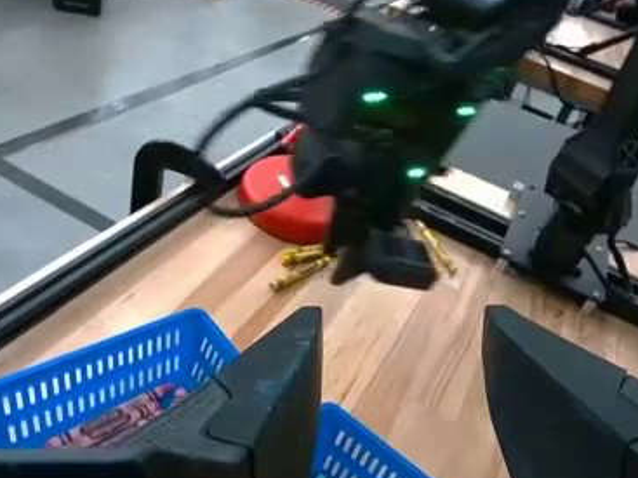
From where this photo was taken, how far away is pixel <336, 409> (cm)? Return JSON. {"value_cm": 37.1}
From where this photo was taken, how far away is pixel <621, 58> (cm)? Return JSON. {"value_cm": 160.4}
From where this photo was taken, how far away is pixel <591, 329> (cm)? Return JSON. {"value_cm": 59.4}
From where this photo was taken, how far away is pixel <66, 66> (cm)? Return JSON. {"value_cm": 275.1}
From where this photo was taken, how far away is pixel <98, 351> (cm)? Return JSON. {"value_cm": 37.8}
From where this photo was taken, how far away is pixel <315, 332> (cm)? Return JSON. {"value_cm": 9.3}
